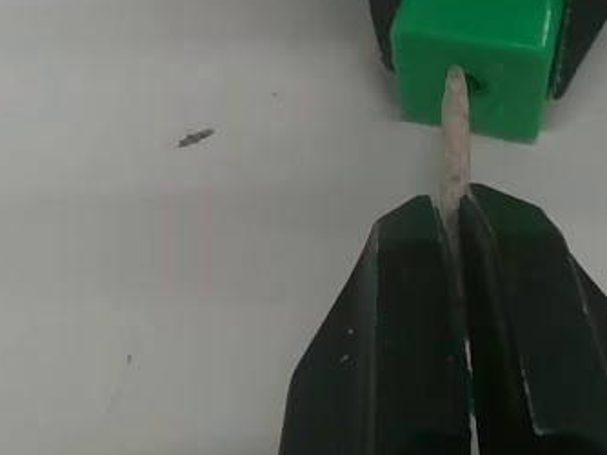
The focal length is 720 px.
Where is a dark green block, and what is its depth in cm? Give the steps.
Position in the image: (477, 53)
Edges: (396, 11), (559, 43)
Size in the image = √((559 - 396)² + (43 - 11)²) = 166 px
Actual size ≈ 2.9 cm
Depth = focal length · actual size / size in the image = 720 · 2.9 / 166 = 12.6 cm
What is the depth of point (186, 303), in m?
0.127
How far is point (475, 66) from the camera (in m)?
0.127
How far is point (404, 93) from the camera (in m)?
0.138
